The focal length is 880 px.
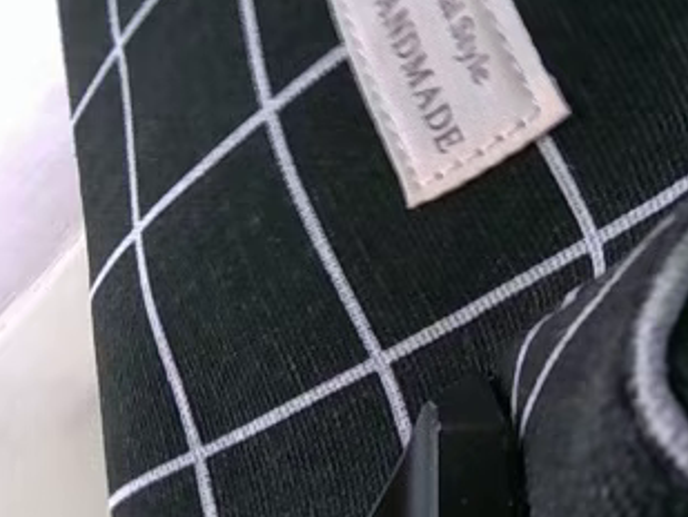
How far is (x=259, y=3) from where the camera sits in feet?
0.561

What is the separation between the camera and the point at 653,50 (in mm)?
111

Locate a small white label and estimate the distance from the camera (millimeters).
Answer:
(428,7), 140 millimeters

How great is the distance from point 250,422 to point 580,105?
7.4 centimetres

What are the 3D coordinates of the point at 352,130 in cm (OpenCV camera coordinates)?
(0.2, -2.1, 14.7)

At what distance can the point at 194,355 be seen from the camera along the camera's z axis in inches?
6.32

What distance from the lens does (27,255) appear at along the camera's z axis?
0.877 feet

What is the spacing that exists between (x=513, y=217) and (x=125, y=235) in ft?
0.303

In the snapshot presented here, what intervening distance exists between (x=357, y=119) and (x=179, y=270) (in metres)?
0.047

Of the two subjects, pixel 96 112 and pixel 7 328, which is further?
pixel 7 328

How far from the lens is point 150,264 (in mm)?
177

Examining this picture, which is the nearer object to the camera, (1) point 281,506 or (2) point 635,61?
(2) point 635,61

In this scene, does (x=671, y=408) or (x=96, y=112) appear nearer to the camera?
(x=671, y=408)

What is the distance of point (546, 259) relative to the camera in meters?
0.118

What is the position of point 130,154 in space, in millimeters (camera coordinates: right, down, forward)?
(-44, -21, 193)

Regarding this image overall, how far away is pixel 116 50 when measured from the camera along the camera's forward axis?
0.678 feet

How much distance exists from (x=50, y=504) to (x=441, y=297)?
101 millimetres

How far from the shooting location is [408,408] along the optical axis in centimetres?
12.9
